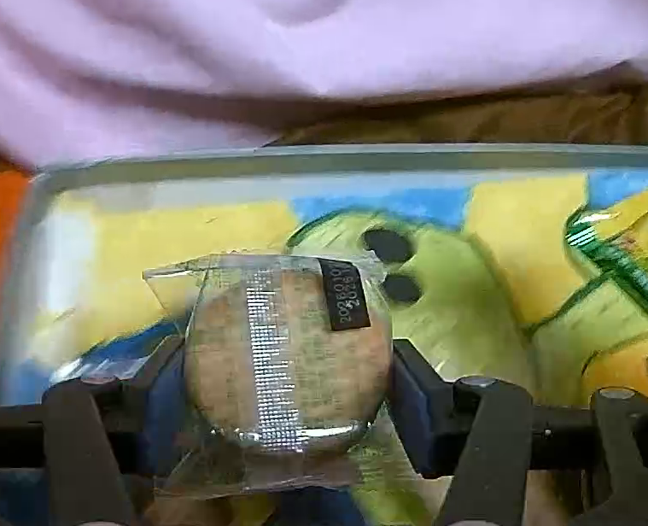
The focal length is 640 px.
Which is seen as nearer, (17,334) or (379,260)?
(17,334)

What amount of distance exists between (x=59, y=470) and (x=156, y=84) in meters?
0.255

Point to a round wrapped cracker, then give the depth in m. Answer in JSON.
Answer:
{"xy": [282, 365], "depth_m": 0.142}

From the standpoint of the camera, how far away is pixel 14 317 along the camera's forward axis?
0.759 feet

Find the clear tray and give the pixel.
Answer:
(367, 153)

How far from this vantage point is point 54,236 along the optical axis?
0.871 ft

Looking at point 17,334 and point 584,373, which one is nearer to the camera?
point 17,334

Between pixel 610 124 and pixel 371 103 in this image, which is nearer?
pixel 371 103

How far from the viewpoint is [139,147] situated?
316mm

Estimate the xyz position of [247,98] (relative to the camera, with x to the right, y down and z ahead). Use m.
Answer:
(-0.038, -0.082, 0.311)

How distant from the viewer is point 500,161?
1.027ft

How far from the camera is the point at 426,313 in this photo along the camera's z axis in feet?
0.916

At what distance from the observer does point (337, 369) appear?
0.144 meters

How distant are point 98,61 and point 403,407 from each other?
0.234 m

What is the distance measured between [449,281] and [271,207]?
0.294 feet

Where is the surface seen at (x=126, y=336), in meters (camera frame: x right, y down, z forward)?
(-0.082, 0.032, 0.257)

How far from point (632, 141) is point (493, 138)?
103 mm

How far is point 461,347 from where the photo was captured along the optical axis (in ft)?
0.891

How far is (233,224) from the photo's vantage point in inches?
11.59
